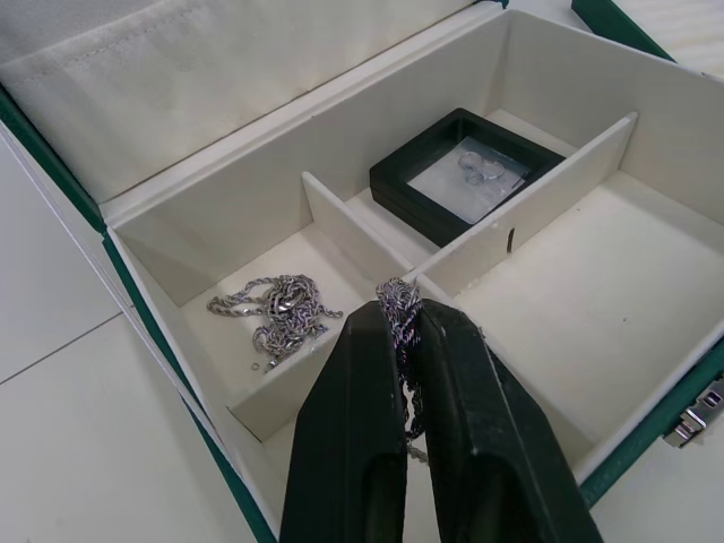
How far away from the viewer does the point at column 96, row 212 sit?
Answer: 16.8 cm
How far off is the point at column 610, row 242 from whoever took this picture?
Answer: 20.1 cm
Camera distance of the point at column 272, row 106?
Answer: 20.0 cm
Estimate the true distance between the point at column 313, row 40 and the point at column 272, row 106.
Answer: 3.5 cm
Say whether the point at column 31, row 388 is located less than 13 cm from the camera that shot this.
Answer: nope
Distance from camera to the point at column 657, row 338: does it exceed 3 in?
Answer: yep
